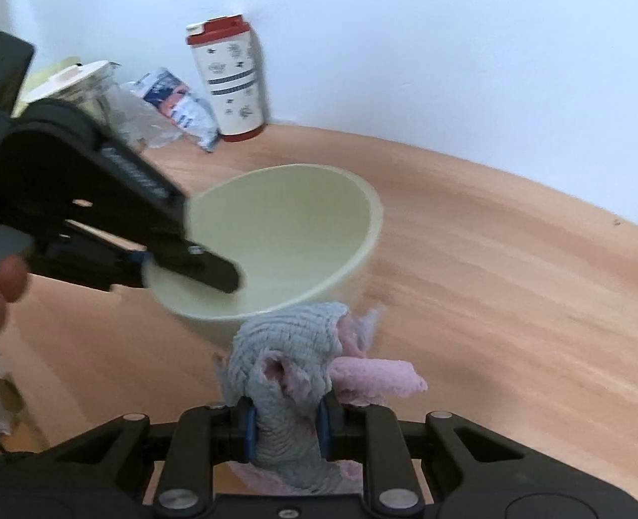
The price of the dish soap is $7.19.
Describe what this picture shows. Black grippers are at work over a wooden table, one holding a grey and pink cloth and another at the rim of a pale bowl, with a tumbler and some packages by the wall behind.
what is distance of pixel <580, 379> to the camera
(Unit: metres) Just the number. 0.210
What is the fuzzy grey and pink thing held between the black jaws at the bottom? It is a bunched-up piece of soft cloth, like a towel or rag.
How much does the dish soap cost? The dish soap costs $7.19.
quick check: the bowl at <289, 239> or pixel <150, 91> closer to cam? bowl at <289, 239>
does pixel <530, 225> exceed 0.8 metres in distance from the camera No
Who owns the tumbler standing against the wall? The photo can't show who owns it.
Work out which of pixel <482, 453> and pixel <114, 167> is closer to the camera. pixel <482, 453>
